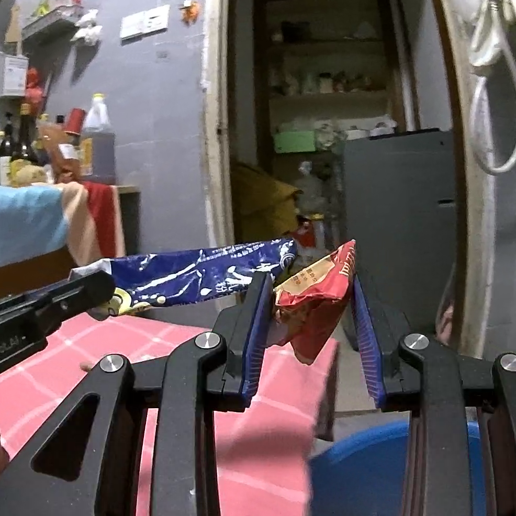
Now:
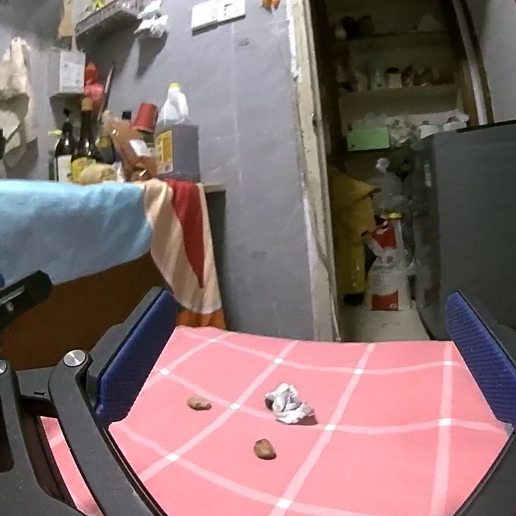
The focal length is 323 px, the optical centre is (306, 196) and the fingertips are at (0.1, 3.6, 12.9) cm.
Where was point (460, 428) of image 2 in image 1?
[268, 408]
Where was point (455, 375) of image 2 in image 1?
[288, 358]
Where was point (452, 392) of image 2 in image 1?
[275, 373]
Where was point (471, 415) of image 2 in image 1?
[283, 396]
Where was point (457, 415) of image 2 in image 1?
[269, 395]
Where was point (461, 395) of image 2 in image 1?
[283, 376]
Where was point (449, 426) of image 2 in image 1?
[258, 402]
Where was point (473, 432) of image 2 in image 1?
[279, 412]
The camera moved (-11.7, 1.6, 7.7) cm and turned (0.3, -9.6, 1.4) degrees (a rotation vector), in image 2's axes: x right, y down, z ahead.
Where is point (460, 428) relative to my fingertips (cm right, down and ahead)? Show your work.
Match in image 1: (268, 408)
Lens distortion: too large to triangulate
Depth by eye ≈ 19.0 cm
Right of the camera ≈ 12.7 cm
Down from the camera ≈ 19.1 cm
Offset = (right, down, depth) - fingertips = (12.7, 19.1, 19.0) - (0.1, 3.6, 12.9) = (12.6, 15.5, 6.1) cm
Would closing now pinch that exact spot? no
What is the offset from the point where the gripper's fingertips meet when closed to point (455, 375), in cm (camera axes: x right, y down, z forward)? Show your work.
Match in image 1: (288, 358)
Lens distortion: too large to triangulate
Depth by eye ≈ 27.3 cm
Right of the camera ≈ 15.6 cm
Down from the camera ≈ 18.8 cm
Offset = (right, down, depth) - fingertips = (15.6, 18.8, 27.3) - (0.1, 3.6, 12.9) = (15.5, 15.2, 14.4) cm
Would closing now pinch that exact spot? no
